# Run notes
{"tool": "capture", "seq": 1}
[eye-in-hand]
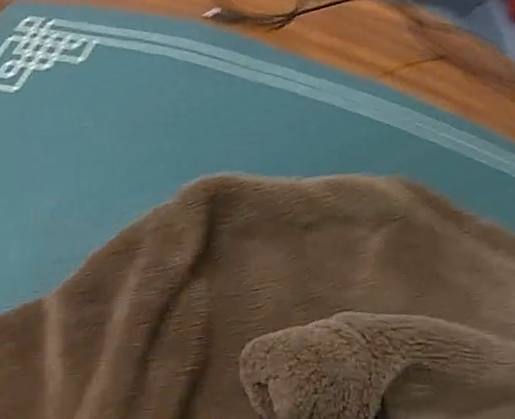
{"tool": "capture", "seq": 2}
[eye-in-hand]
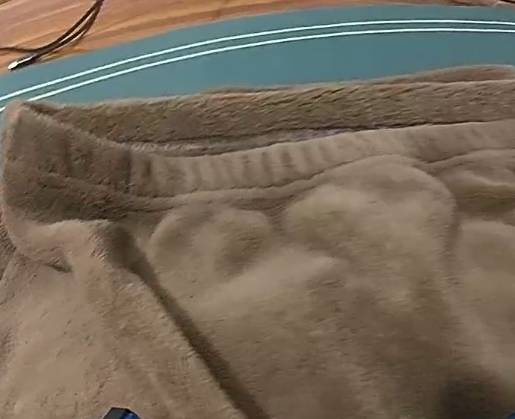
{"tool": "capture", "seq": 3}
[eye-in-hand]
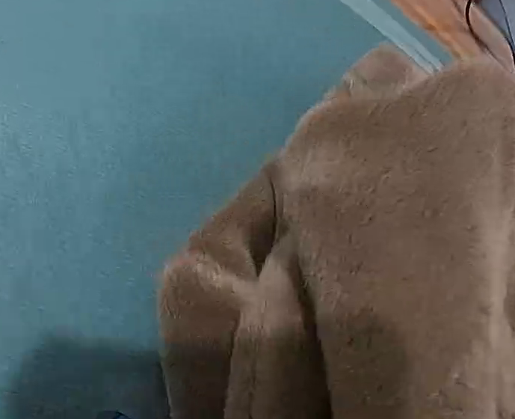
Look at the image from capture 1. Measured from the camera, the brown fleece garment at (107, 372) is 17.5 cm away.
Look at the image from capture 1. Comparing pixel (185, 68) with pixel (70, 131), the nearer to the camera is pixel (70, 131).
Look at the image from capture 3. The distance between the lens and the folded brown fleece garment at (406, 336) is 8.3 cm.
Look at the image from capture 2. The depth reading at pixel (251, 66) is 30.6 cm.
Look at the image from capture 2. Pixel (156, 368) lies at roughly 13.8 cm from the camera.
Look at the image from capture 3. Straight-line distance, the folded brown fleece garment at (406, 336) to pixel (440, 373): 1.0 cm.
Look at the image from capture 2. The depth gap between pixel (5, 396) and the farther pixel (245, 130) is 8.7 cm.
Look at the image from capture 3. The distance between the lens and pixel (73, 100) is 14.6 cm.
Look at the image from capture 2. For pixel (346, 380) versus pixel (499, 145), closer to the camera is pixel (346, 380).
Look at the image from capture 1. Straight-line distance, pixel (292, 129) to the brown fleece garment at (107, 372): 20.3 cm.
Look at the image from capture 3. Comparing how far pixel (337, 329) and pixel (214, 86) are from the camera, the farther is pixel (214, 86).
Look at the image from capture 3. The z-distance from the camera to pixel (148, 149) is 16.0 cm.
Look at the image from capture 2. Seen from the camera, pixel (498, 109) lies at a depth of 20.6 cm.
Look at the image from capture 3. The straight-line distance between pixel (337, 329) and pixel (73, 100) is 11.7 cm.
